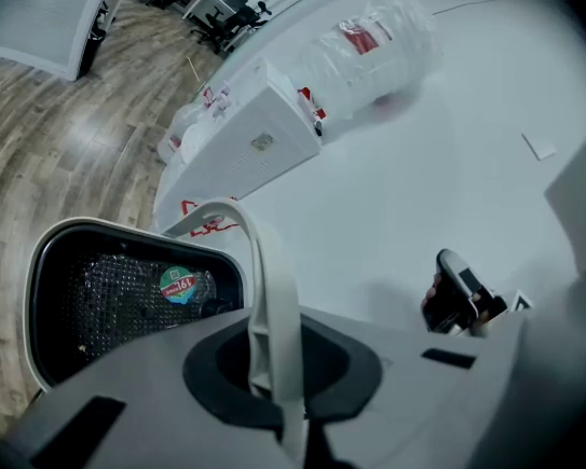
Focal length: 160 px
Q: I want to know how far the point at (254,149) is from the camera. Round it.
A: 45 cm
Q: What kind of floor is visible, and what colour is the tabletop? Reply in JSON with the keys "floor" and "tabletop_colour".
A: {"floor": "wood-look planks", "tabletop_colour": "white"}
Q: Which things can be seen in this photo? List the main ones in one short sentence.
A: There is a white table with a white box, clear plastic packaging and a black and grey device on it, plus a dark-lined container with a handle, a wood-look floor, an office chair and part of a gripper.
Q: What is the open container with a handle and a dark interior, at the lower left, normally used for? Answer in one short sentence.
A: It is normally used for holding or carrying things.
